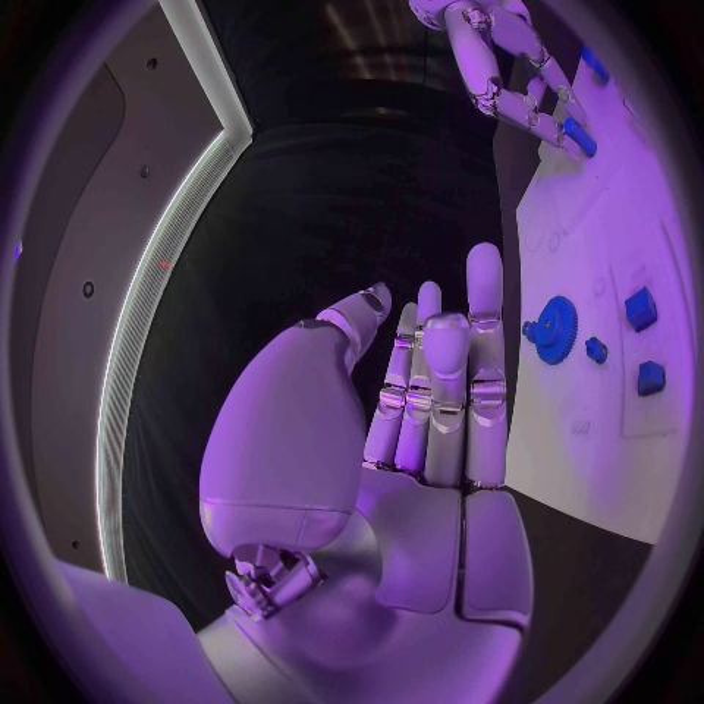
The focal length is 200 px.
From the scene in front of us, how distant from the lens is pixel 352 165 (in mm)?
846

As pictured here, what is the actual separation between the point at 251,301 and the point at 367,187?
0.66 meters

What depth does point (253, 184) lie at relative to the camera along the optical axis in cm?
99.3

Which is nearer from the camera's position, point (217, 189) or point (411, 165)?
point (411, 165)

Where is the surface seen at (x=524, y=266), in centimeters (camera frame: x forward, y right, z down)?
(23.1, 26.2, -10.8)

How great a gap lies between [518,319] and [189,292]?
1376mm

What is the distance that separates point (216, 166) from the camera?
1.08 meters

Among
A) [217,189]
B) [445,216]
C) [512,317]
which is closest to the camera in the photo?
[512,317]

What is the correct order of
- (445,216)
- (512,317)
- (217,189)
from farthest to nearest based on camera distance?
(217,189), (445,216), (512,317)

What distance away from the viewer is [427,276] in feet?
2.16

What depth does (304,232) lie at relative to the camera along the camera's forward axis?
0.80m

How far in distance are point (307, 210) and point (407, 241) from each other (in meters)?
0.48

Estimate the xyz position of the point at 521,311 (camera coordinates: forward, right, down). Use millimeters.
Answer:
(233, 247, -49)

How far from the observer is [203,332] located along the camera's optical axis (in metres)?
0.81

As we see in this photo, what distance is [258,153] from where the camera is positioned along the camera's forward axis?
108.9cm

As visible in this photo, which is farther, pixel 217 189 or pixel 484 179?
pixel 217 189

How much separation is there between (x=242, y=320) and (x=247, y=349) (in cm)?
11.4

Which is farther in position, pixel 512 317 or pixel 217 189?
pixel 217 189

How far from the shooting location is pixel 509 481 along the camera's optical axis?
18.2cm

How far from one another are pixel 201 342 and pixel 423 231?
106.1cm

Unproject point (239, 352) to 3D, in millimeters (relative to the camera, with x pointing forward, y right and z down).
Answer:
(744, -470, -2)

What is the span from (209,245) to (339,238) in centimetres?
84.6

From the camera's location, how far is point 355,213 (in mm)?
771
